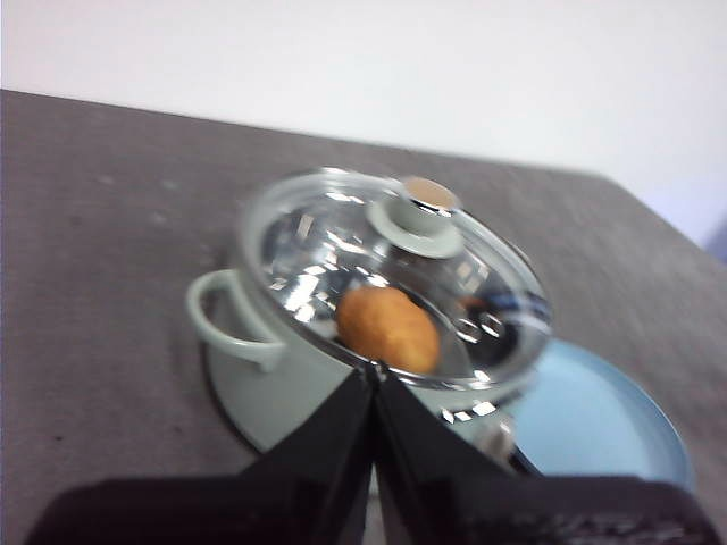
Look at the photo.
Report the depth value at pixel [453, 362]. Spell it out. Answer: seventeen inches
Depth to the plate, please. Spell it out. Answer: twenty inches
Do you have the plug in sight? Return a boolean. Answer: false
